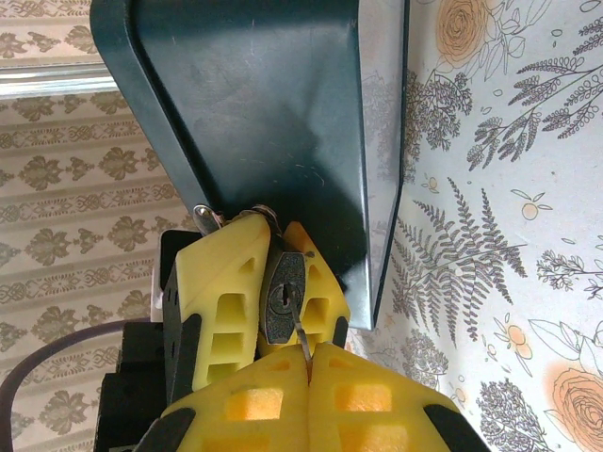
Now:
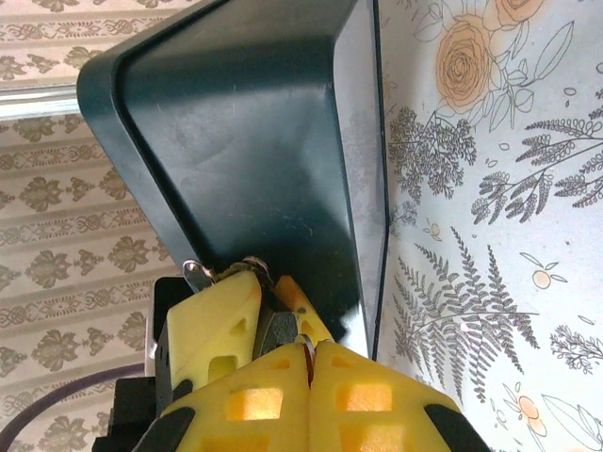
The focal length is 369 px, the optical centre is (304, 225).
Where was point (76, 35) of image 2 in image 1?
[78, 13]
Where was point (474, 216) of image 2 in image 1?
[469, 163]
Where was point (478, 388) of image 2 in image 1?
[470, 328]
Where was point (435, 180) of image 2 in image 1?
[433, 135]
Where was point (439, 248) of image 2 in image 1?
[436, 200]
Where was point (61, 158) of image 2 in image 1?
[61, 138]
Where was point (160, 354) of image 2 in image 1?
moved
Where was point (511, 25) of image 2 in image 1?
out of view
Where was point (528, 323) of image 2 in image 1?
[517, 255]
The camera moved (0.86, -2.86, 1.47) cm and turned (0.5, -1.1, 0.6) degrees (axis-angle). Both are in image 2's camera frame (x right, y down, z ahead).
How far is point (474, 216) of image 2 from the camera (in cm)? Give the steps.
In image 1: (469, 163)
Lens distortion: small
Corrected for the turn = (469, 163) rotated by (-0.5, 1.1, -0.6) degrees = (477, 164)
Parallax in y = 164 − 216 = -52 px
Pixels from centre = 164 − 225 = -61 px
Depth = (focal length × move down − pixels from centre × move ahead) / parallax = (369 × (-2.86) − (-61) × 1.47) / (-52) = (-1055.34 − (-89.67)) / (-52) = -965.67 / (-52) = 18.6 cm
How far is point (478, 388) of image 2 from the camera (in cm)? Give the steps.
In image 1: (470, 328)
Lens distortion: small
Corrected for the turn = (470, 328) rotated by (-0.5, 1.1, -0.6) degrees = (480, 331)
Parallax in y = 331 − 388 = -57 px
Pixels from centre = 331 − 225 = 106 px
Depth = (focal length × move down − pixels from centre × move ahead) / parallax = (369 × (-2.86) − 106 × 1.47) / (-57) = (-1055.34 − 155.82) / (-57) = -1211.16 / (-57) = 21.2 cm
